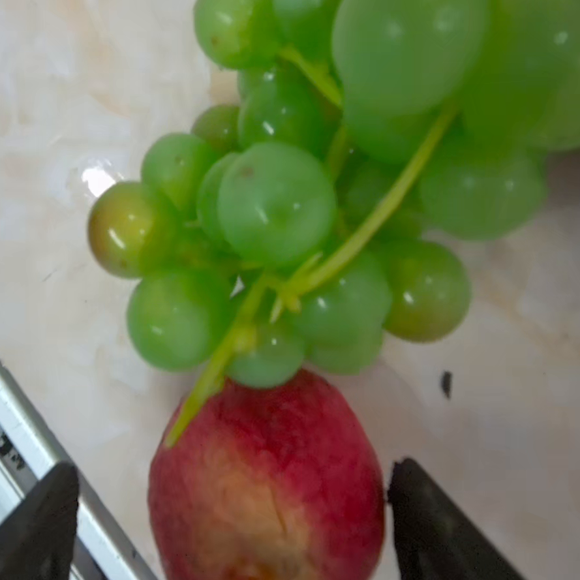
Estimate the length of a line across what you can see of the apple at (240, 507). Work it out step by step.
Actual size ≈ 4.8 cm
Opposite edges: (150, 520), (382, 489)
Size in the image = sqrt((382 - 150)^2 + (520 - 489)^2) = 234 px
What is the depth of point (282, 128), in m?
0.09
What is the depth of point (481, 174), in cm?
6.3
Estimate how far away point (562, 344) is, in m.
0.11
